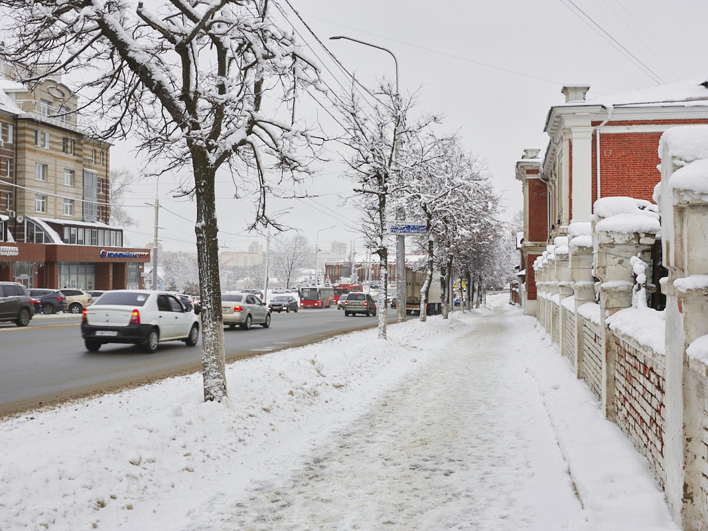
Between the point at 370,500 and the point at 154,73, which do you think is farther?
the point at 154,73

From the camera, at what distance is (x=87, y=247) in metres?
52.1

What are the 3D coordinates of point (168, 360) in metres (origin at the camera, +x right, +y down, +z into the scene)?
(-4.34, 2.21, 14.85)

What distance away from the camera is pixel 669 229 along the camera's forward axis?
145 inches

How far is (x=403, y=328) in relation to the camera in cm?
2401

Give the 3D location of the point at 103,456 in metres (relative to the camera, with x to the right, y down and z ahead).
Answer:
(-2.09, 1.60, 5.33)

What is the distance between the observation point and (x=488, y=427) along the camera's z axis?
8.02 meters

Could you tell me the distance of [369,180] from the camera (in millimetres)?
19625

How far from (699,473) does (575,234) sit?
610cm

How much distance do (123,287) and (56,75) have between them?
171 ft

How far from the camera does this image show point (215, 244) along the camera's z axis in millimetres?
8103

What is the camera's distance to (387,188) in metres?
18.5

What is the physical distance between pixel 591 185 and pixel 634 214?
18488 millimetres

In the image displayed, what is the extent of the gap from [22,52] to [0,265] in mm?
42382

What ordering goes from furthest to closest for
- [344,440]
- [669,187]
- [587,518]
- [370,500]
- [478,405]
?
[478,405] → [344,440] → [370,500] → [587,518] → [669,187]

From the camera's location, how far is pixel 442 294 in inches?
1425

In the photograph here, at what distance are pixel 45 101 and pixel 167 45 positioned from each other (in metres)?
49.0

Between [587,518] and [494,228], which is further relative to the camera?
[494,228]

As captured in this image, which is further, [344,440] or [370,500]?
[344,440]

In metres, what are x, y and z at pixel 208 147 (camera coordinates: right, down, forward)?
(-1.85, -1.49, 8.06)

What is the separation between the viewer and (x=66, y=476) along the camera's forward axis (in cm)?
485

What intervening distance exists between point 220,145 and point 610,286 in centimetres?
472

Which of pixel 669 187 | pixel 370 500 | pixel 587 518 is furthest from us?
pixel 370 500
